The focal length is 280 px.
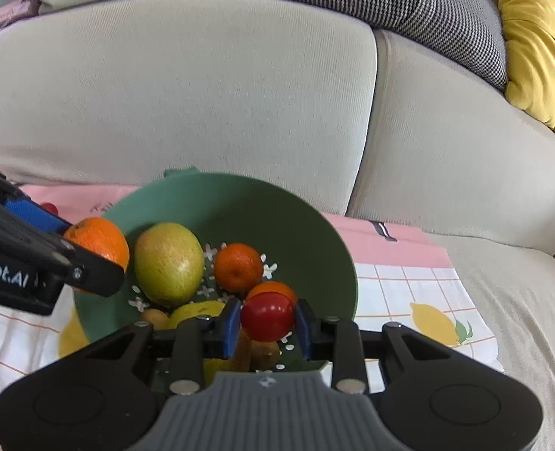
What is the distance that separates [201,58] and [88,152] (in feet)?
0.68

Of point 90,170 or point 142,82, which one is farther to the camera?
point 90,170

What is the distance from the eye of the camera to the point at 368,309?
266 millimetres

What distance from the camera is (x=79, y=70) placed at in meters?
0.29

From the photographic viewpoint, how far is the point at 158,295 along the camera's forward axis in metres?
0.20

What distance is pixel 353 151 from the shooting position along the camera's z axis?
0.38m

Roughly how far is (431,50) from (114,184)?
54.8cm

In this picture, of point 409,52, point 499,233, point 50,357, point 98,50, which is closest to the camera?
point 50,357

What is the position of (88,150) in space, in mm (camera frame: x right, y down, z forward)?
(-271, -112, 333)

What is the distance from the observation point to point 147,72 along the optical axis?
30.7cm

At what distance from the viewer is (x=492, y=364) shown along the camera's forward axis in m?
0.22

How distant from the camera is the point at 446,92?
360 millimetres

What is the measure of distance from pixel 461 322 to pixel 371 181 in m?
0.24

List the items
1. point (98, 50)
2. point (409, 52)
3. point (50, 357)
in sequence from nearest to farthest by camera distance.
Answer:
point (50, 357), point (98, 50), point (409, 52)

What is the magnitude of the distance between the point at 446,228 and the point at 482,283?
5.55 inches

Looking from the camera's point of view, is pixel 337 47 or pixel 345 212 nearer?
pixel 337 47

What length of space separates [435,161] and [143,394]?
46.6cm

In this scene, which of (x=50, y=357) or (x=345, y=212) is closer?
(x=50, y=357)

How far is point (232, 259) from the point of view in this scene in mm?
234

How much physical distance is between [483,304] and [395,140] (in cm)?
26.3

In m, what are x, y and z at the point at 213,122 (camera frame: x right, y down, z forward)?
(-0.081, -0.134, 0.344)

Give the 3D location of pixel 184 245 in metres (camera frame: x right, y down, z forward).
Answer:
(-0.072, 0.015, 0.211)

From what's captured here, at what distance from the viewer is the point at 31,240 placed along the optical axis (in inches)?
2.43
